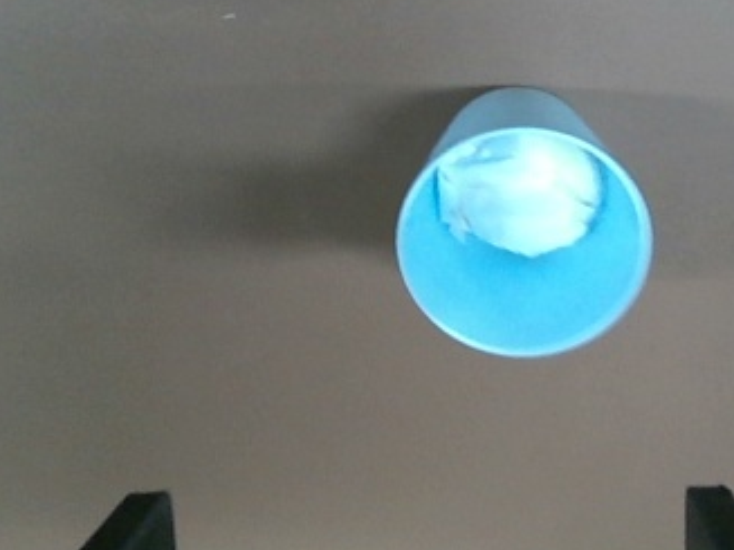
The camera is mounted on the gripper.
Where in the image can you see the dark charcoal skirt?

I can't find the dark charcoal skirt in this picture.

How far back from the lens is the spot at x=636, y=335? In inches, please. Tell me briefly.

Depth: 13.9 inches.

Give the pixel coordinates of a paler cup.

x=524, y=221

